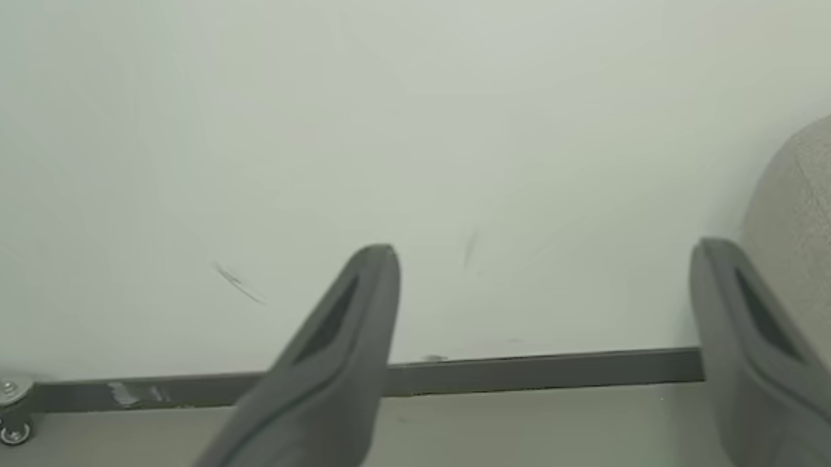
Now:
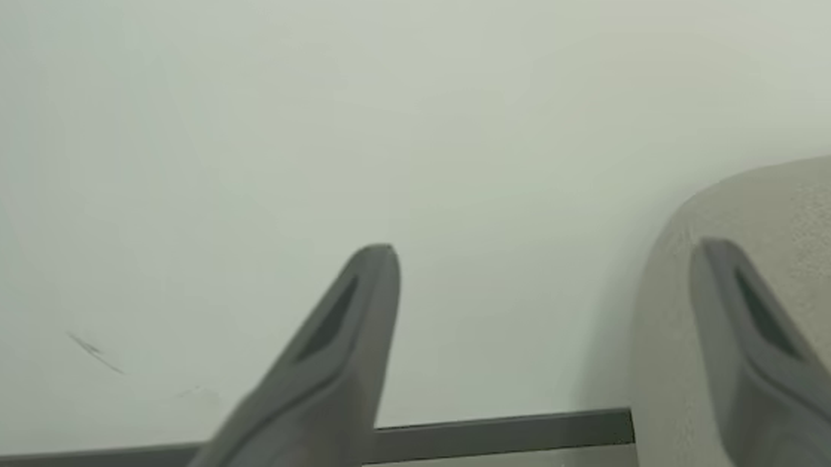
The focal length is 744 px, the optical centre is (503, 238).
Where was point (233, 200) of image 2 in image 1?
[361, 140]
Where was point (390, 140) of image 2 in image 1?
[509, 81]
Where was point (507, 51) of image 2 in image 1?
out of view
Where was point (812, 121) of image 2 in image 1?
out of view
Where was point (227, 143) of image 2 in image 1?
[358, 86]
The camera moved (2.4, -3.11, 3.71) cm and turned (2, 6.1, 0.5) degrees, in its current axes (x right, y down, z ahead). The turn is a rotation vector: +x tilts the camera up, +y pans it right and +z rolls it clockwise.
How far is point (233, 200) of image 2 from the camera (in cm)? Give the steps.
Same point in image 1: (361, 140)
Lens distortion: small
Corrected for the turn = (361, 140) rotated by (-2, -6.1, -0.5) degrees = (277, 166)
Disparity in x = 277 - 233 = 44 px
Pixels from centre = 277 - 503 = -226 px
Depth = (focal length * move right - pixels from centre * move ahead) / disparity = (744 * 2.4 - (-226) * 3.71) / 44 = (1785.6 - (-838.46)) / 44 = 2624.06 / 44 = 59.6 cm
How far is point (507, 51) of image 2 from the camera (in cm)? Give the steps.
Same point in image 1: out of view, so can't triangulate
Depth: about 51.6 cm
